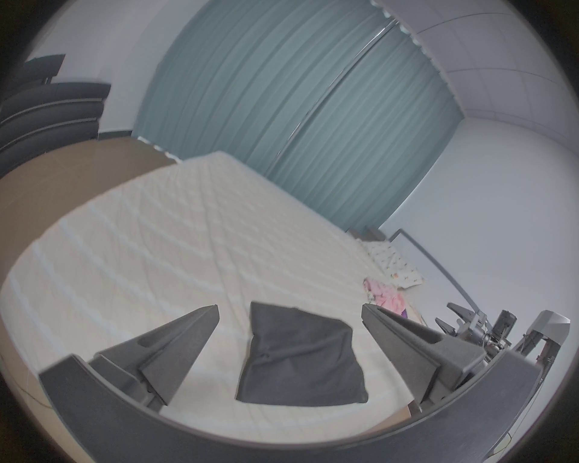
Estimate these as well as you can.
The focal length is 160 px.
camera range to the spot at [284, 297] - 39.9 centimetres
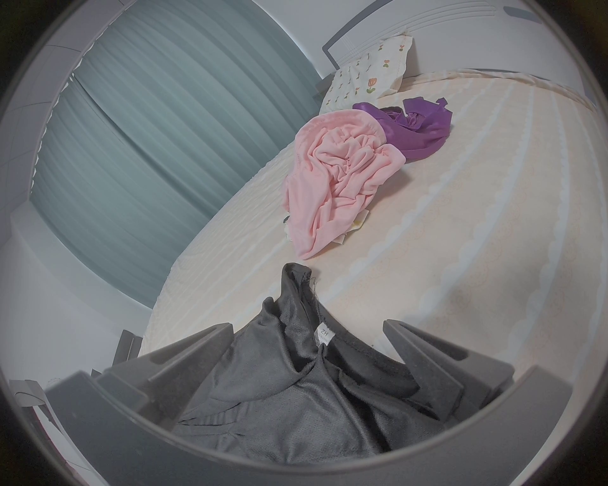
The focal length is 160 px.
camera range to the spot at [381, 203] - 21.2 centimetres
